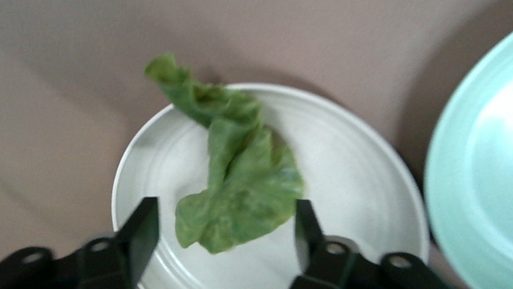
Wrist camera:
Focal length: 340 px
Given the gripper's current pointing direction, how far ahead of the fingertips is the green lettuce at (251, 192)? 25 mm
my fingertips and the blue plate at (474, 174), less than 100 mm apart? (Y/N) N
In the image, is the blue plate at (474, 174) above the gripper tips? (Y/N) Y
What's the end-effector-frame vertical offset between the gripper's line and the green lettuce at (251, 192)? 6 mm up
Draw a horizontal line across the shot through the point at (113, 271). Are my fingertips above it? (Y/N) Y
